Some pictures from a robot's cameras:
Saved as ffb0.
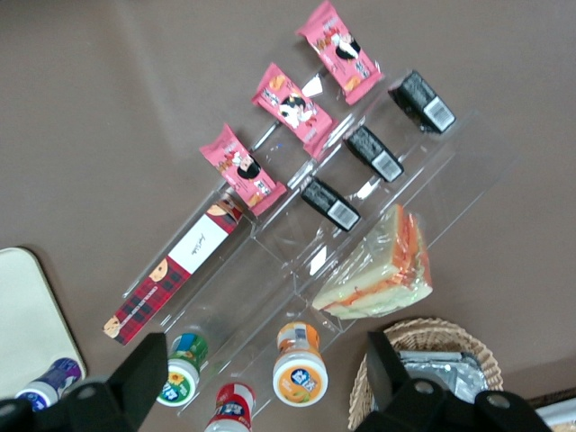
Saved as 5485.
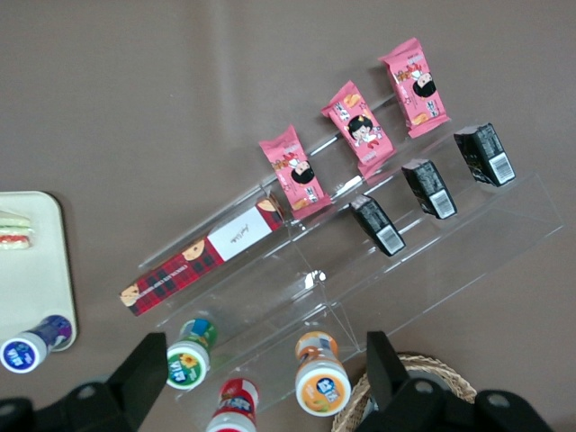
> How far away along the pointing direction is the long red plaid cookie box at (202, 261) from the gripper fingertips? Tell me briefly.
Around 11 inches to go.
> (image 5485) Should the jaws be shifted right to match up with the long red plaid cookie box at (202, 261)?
no
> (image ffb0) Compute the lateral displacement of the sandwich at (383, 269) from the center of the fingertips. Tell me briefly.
Roughly 4 inches to the right.
